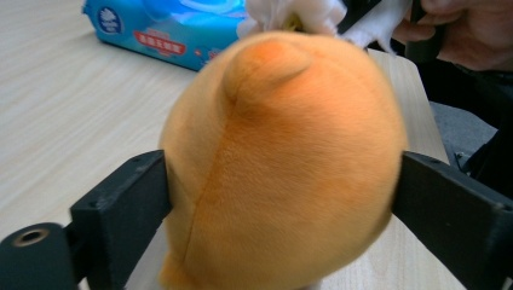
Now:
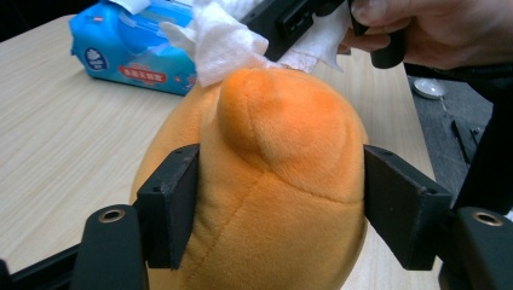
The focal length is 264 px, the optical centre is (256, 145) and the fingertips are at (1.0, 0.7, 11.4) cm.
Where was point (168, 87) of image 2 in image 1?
[185, 61]
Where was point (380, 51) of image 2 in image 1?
[420, 42]
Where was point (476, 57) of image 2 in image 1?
[507, 62]
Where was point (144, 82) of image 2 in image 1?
[159, 52]
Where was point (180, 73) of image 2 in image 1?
[202, 46]
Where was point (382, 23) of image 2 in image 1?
[445, 11]
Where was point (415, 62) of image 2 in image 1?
[449, 59]
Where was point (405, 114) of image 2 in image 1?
[423, 118]
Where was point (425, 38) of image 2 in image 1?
[467, 35]
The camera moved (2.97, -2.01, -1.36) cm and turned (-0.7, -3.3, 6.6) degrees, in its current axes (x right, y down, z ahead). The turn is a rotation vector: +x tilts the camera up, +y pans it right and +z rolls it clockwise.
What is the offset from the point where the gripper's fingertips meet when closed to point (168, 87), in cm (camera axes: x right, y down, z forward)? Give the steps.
Same point in image 1: (185, 61)
Lens distortion: small
Without the rotation = (185, 61) rotated by (0.7, 3.3, -6.6) degrees = (192, 66)
Parallax in x = 192 - 168 = 24 px
Pixels from centre = 192 - 256 = -64 px
Depth = (focal length × move right - pixels from centre × move ahead) / parallax = (264 × 2.97 - (-64) × (-1.36)) / 24 = (784.08 - 87.04) / 24 = 697.04 / 24 = 29.0 cm
Right of the camera = (x - centre x) × depth / focal length = (168 - 256) × 29.0 / 264 = -9.7 cm
Down from the camera = (y - centre y) × depth / focal length = (87 - 145) × 29.0 / 264 = -6.4 cm
Offset = (right, down, depth) - fingertips = (-9.7, -6.4, 29.0) - (1.0, 0.7, 11.4) = (-10.7, -7.1, 17.6) cm
Is that point where the fingertips would close? no
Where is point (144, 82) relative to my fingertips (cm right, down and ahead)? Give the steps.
Same point in image 1: (159, 52)
Lens distortion: small
Without the rotation = (159, 52) rotated by (0.7, 3.3, -6.6) degrees = (166, 61)
Parallax in x = 166 - 144 = 22 px
Pixels from centre = 166 - 256 = -90 px
Depth = (focal length × move right - pixels from centre × move ahead) / parallax = (264 × 2.97 - (-90) × (-1.36)) / 22 = (784.08 - 122.4) / 22 = 661.68 / 22 = 30.1 cm
Right of the camera = (x - centre x) × depth / focal length = (144 - 256) × 30.1 / 264 = -12.8 cm
Down from the camera = (y - centre y) × depth / focal length = (82 - 145) × 30.1 / 264 = -7.2 cm
Offset = (right, down, depth) - fingertips = (-12.8, -7.2, 30.1) - (1.0, 0.7, 11.4) = (-13.8, -7.9, 18.7) cm
Is that point where the fingertips would close? no
